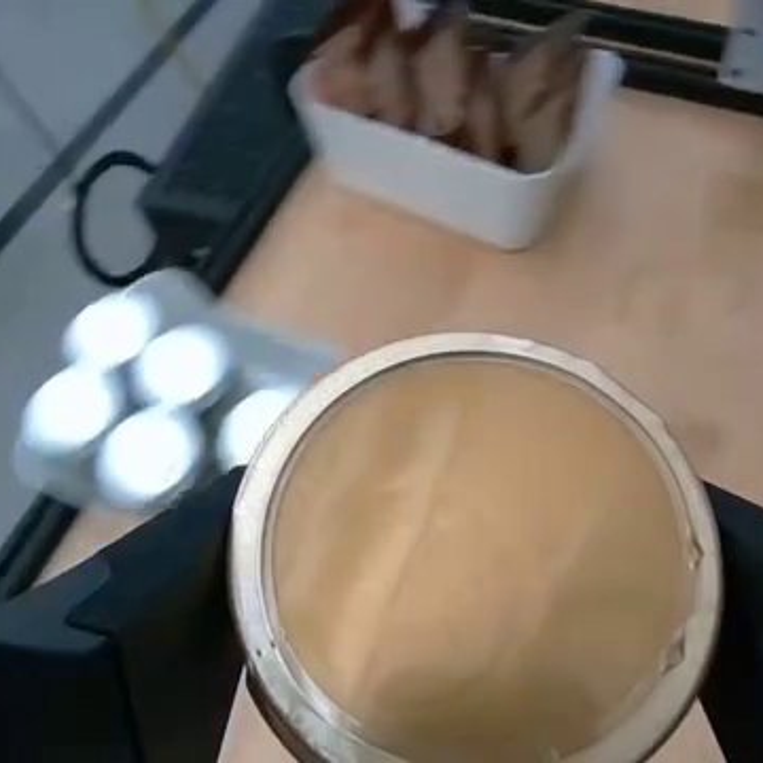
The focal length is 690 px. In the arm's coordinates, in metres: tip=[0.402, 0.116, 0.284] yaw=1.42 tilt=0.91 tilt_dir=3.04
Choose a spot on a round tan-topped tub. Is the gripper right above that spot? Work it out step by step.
Round tan-topped tub: at (469, 554)
Spot straight below the gripper: (450, 507)
Error right in the image ≈ 0.002 m
Error up in the image ≈ -0.014 m
Image right, in the arm's axes = (cos(yaw), sin(yaw)) = (cos(1.42), sin(1.42)) = (0.150, 0.989)
Image up, in the arm's axes = (-sin(yaw), cos(yaw)) = (-0.989, 0.150)
Move = error right * image right + error up * image up = 0.002 * (0.150, 0.989) + (-0.014) * (-0.989, 0.150) = (0.014, 0.000) m
Goal = tip + move = (0.402, 0.116) + (0.014, 0.000) = (0.416, 0.116) m
Distance to move = sqrt(0.014^2 + 0.000^2) = 0.014 m
Lined up (within 0.02 m)? 0.014 < 0.02, so yes
